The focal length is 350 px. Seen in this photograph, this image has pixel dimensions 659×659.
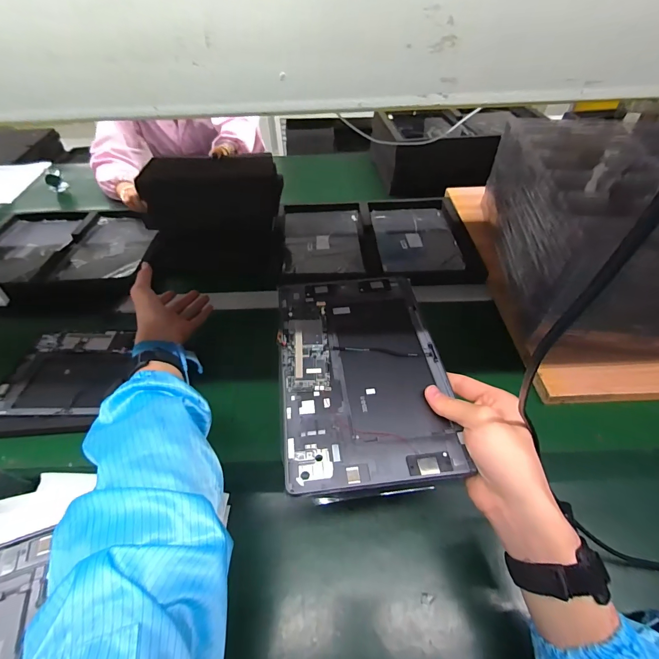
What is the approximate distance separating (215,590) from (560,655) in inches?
10.02

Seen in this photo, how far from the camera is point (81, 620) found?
7.92 inches

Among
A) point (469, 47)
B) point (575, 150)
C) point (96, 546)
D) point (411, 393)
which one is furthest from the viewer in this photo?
point (575, 150)

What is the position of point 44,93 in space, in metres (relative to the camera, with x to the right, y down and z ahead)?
(-0.128, -0.106, 0.156)

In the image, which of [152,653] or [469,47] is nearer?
[469,47]

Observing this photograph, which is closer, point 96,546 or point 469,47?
point 469,47

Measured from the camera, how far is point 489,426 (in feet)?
0.915

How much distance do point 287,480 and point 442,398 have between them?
6.20 inches

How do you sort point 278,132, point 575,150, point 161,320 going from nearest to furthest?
1. point 161,320
2. point 575,150
3. point 278,132

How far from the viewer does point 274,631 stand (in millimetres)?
350

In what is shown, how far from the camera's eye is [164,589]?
0.221 meters

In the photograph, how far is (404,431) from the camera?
32.0cm

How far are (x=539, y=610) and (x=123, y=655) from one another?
0.288m

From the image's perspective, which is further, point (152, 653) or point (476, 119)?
point (476, 119)

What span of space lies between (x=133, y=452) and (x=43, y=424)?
0.302 metres

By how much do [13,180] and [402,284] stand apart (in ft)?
4.882

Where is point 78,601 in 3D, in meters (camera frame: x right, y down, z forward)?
(-0.150, 0.162, 0.206)

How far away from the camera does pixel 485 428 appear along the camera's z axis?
279 mm

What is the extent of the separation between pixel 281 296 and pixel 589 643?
0.405 metres

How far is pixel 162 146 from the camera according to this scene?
109.4 cm

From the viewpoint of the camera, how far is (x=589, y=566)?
0.252m

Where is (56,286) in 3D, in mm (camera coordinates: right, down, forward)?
(-560, -88, 710)

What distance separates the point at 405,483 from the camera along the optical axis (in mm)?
289
